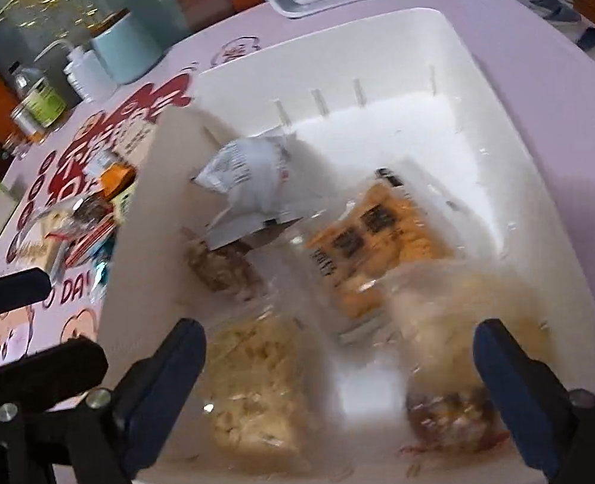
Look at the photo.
Q: Let me know the depth of pixel [129, 332]. Tell me briefly.
A: The estimated depth of pixel [129, 332] from the camera is 205 millimeters.
Q: Let me know the depth of pixel [162, 260]. Tell me briefly.
A: The estimated depth of pixel [162, 260] from the camera is 250 millimeters.
Q: Let me know the depth of pixel [163, 407]. Tell me briefly.
A: The estimated depth of pixel [163, 407] from the camera is 81 millimeters.
Q: Let me know the depth of pixel [463, 83]. Tell me briefly.
A: The estimated depth of pixel [463, 83] from the camera is 217 millimeters.
Q: Let me know the depth of pixel [410, 194]. Tell me briefly.
A: The estimated depth of pixel [410, 194] from the camera is 213 millimeters.
Q: Let me know the depth of pixel [171, 296]. Tell me briefly.
A: The estimated depth of pixel [171, 296] from the camera is 248 millimeters.
Q: Pixel [163, 407] to pixel [463, 83], how far? Tell me briefly.
A: The straight-line distance between pixel [163, 407] and pixel [463, 83] is 252 millimeters.
